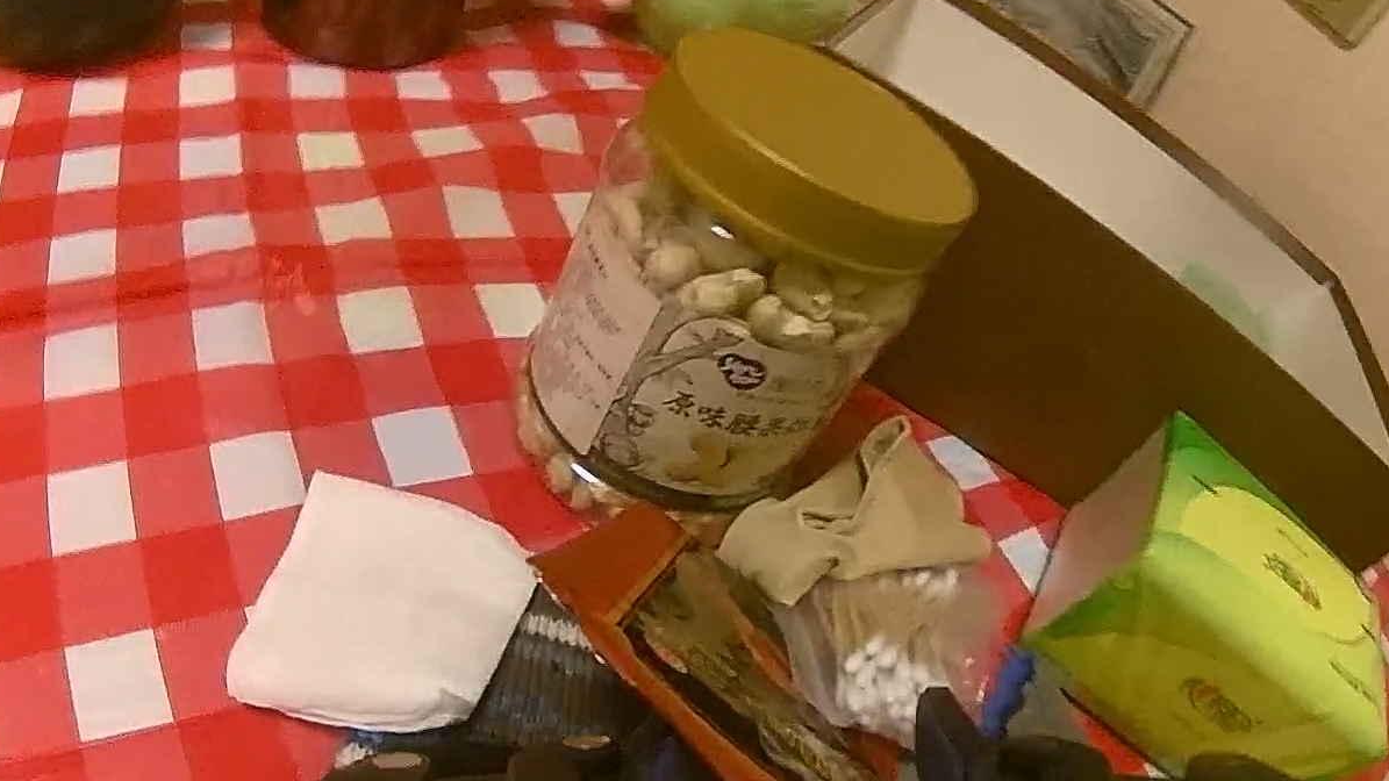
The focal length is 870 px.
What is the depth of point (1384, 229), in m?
0.520
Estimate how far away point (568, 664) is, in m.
0.214
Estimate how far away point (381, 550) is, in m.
0.212
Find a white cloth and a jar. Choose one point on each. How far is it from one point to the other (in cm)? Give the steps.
White cloth: at (386, 616), depth ≈ 19.9 cm
Jar: at (773, 212), depth ≈ 19.4 cm
Gap across the image ≈ 13.8 cm
Depth gap = 19.9 - 19.4 = 0.5 cm
Straight-line distance = √(gap across the image² + depth gap²) = √(13.8² + 0.5²) = 13.8 cm
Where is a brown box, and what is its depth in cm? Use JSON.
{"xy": [1116, 291], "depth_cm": 31.1}
